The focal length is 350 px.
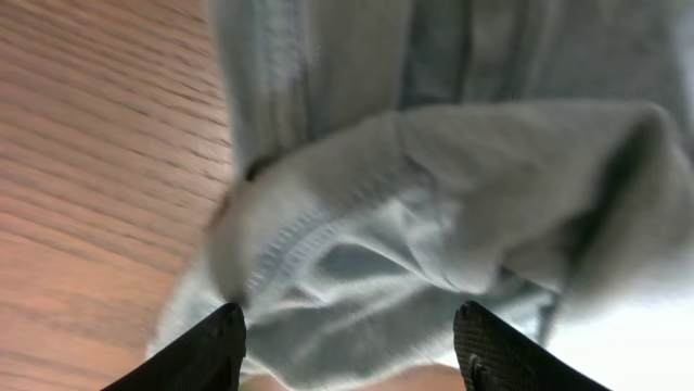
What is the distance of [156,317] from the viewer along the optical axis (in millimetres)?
136

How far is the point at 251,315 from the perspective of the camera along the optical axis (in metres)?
0.106

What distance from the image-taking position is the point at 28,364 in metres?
0.153

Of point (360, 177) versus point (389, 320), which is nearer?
point (360, 177)

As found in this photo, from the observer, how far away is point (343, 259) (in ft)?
0.330

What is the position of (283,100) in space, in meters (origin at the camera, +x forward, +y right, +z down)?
(0.088, -0.017, -0.024)

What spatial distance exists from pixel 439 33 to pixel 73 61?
0.294 feet

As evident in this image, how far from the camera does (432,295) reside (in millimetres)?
108

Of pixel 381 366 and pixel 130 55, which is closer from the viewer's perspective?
pixel 130 55

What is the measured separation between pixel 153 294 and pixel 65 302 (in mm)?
35

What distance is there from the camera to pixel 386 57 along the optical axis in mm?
82

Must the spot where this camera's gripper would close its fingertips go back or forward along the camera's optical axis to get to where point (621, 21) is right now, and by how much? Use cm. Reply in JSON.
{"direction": "back", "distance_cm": 1.8}

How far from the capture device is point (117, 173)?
0.103m

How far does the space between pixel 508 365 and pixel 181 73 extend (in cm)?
9.8

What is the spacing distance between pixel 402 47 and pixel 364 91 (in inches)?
0.52

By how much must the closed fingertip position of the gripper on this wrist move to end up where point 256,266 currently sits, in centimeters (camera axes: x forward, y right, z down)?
(0.0, -2.4, -1.5)

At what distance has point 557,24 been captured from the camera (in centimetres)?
7.8

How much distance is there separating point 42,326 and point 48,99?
101 mm

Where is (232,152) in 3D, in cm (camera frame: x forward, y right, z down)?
(9.9, -3.3, -1.2)

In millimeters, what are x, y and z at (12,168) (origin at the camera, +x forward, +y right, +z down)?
(102, -99, -8)

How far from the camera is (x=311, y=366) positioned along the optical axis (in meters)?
0.112

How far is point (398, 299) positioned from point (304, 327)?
0.103 ft

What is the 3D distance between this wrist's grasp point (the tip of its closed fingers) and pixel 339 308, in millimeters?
15

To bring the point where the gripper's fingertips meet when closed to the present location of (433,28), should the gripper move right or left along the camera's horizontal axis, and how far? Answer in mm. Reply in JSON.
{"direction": "right", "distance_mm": 20}

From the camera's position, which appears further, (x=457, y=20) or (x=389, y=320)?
(x=389, y=320)
